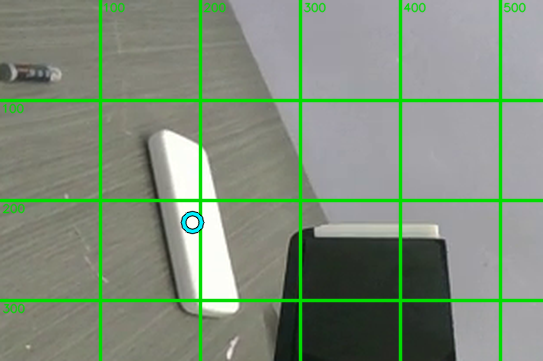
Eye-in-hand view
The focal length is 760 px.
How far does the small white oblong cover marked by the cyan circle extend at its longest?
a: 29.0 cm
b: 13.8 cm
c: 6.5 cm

b

